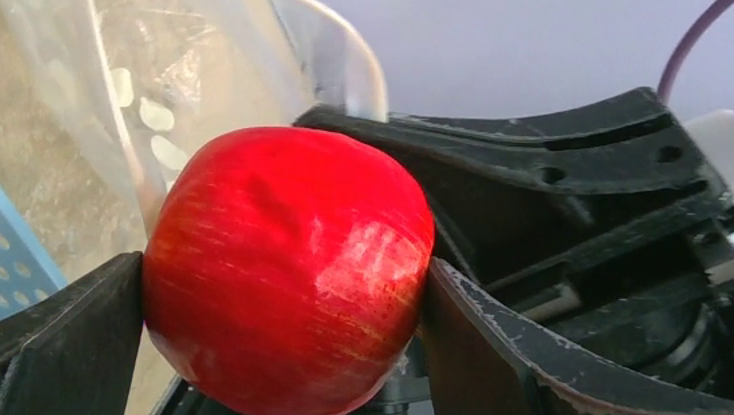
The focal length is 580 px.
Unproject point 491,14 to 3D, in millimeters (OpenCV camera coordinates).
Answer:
(117, -184, 548)

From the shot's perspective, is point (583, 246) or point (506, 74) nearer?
point (583, 246)

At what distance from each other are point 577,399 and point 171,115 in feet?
1.262

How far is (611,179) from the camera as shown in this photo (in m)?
0.174

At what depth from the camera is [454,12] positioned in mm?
557

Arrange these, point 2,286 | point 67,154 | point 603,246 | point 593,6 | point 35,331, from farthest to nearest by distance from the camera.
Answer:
1. point 593,6
2. point 67,154
3. point 2,286
4. point 603,246
5. point 35,331

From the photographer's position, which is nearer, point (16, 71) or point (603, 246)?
point (603, 246)

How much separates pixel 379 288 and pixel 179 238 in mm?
46

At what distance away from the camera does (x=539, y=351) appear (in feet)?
0.297

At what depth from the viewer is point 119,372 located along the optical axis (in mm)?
122

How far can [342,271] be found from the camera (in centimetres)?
12.5

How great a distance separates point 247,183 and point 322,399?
5.1 cm

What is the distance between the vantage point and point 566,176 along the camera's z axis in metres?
0.178

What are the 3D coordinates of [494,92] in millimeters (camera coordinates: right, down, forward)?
(129, -119, 601)

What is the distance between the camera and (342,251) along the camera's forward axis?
0.413 feet

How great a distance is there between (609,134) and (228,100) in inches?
13.30

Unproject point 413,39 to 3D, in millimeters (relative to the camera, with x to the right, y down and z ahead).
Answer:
(46, -172, 586)

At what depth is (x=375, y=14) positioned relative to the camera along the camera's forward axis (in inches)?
22.76

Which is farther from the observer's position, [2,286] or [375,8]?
[375,8]

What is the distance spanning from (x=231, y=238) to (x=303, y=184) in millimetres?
20

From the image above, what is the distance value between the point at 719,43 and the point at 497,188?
44.0 cm

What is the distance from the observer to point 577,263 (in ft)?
0.608

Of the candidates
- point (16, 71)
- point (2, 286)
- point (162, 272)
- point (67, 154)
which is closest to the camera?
point (162, 272)
